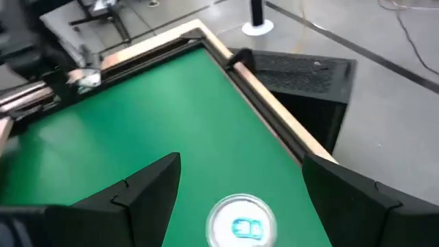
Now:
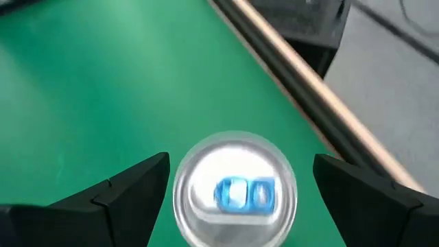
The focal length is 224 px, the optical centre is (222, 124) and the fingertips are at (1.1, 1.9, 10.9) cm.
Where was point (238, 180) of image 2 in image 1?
[243, 221]
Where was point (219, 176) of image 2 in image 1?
[233, 217]
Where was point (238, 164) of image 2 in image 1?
[244, 211]
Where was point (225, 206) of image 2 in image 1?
[236, 233]
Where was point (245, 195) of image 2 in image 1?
[248, 228]
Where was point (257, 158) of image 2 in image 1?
[255, 208]
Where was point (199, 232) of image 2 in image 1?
out of view
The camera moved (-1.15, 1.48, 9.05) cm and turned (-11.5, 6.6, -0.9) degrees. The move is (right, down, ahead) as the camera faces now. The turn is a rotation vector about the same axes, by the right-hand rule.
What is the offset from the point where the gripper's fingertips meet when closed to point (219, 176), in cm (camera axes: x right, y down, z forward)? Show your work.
Match in image 1: (233, 217)
Lens distortion: small, but there's too little parallax to triangulate reliably
Depth: about 9.9 cm
Right of the camera = (x - centre x) * depth / focal length = (219 - 222) * 9.9 / 224 = -0.1 cm
Down from the camera = (y - centre y) * depth / focal length = (176 - 124) * 9.9 / 224 = 2.3 cm
From the fingertips = (right, down, depth) - fingertips = (-0.1, 2.3, 9.9) - (1.1, 1.9, 10.9) = (-1.2, 0.4, -1.0) cm
Between the fingers? yes
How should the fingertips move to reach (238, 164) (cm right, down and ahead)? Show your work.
Match in image 1: (244, 211)
Lens distortion: small
Without the rotation = (244, 211) rotated by (11.5, -6.6, 0.9) degrees = (217, 162)
Shift in x = 217 - 238 = -21 px
Pixels from centre = 217 - 222 = -5 px
Depth = (focal length * move right - pixels from centre * move ahead) / shift = (224 * (-1.15) - (-5) * 9.05) / (-21) = (-257.6 - (-45.25)) / (-21) = -212.35 / (-21) = 10.1 cm
Right of the camera = (x - centre x) * depth / focal length = (238 - 222) * 10.1 / 224 = 0.7 cm
Down from the camera = (y - centre y) * depth / focal length = (164 - 124) * 10.1 / 224 = 1.8 cm
From the fingertips = (right, down, depth) - fingertips = (0.7, 1.8, 10.1) - (1.1, 1.9, 10.9) = (-0.4, -0.1, -0.8) cm
Between the fingers? yes
